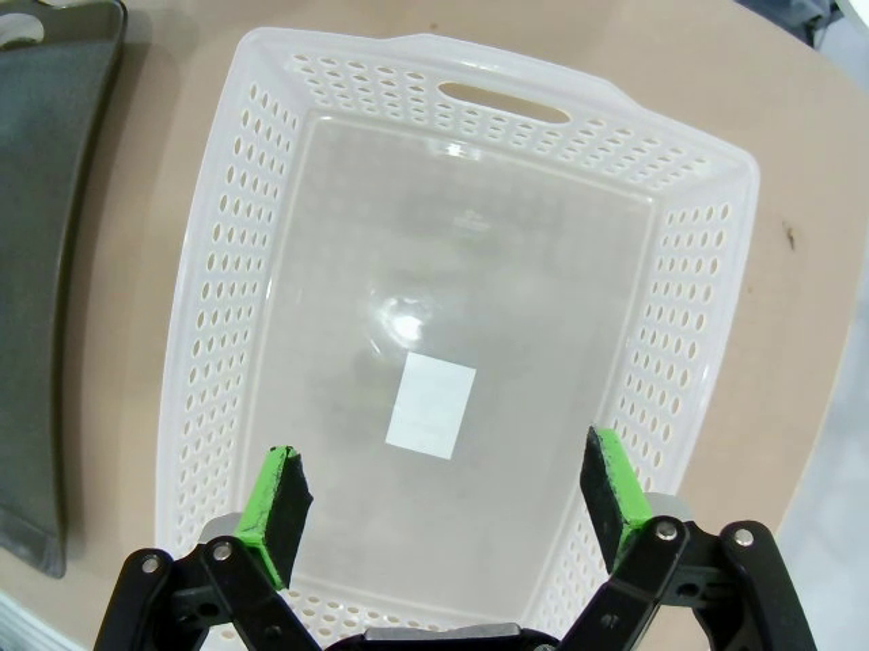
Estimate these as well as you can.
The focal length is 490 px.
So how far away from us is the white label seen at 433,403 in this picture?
25.4 centimeters
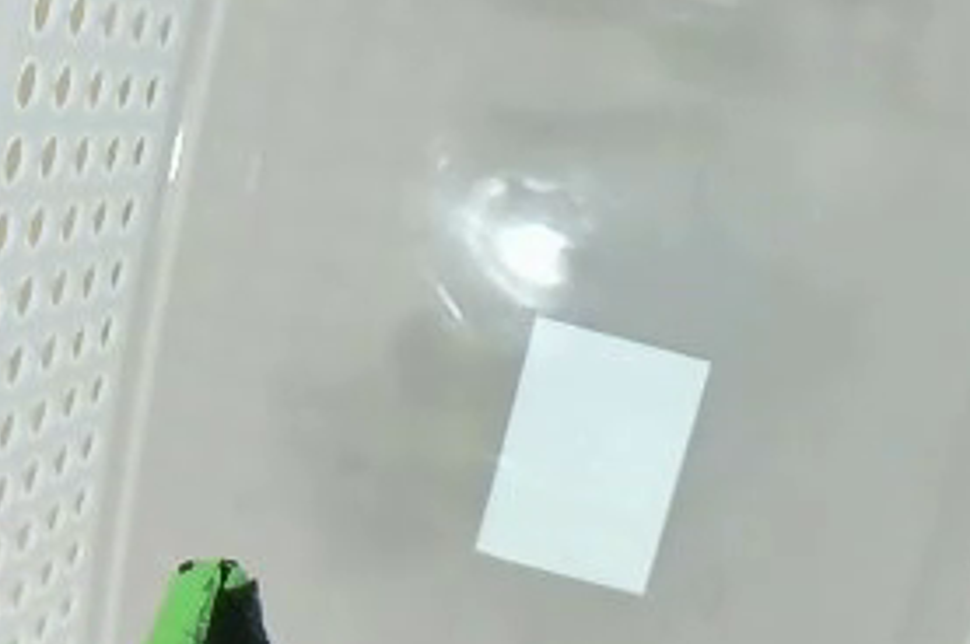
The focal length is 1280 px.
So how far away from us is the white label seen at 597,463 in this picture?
25.5 centimeters
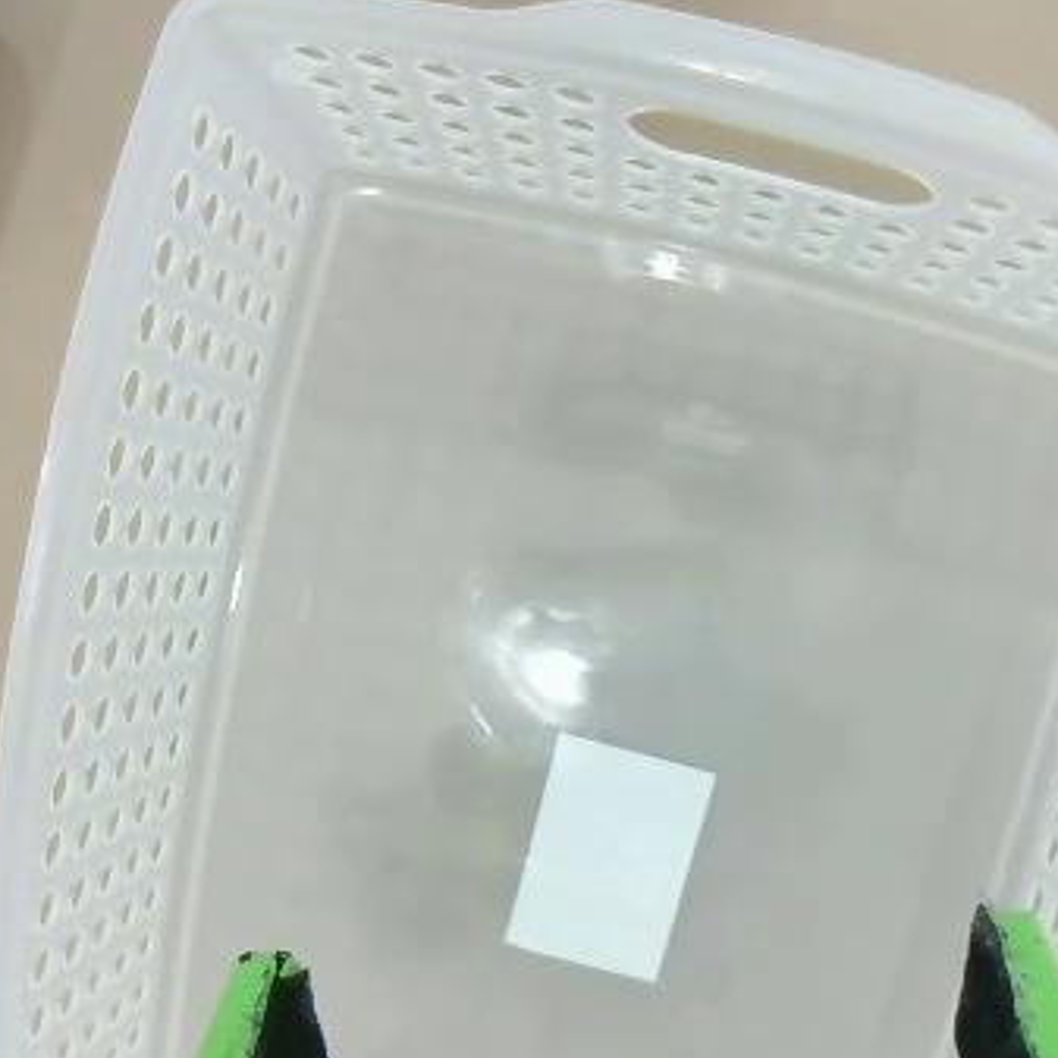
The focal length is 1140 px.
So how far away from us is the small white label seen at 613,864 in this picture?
25.5 centimeters
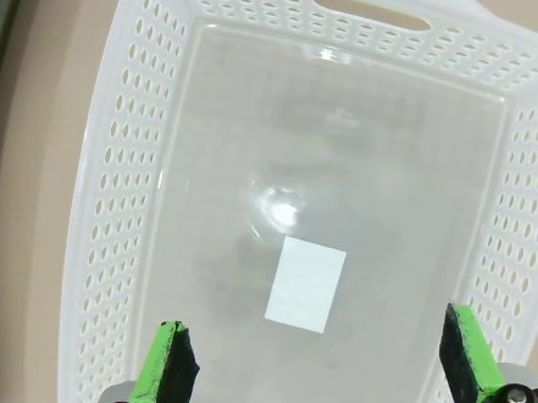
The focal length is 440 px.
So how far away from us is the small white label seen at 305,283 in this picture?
25.4 centimeters
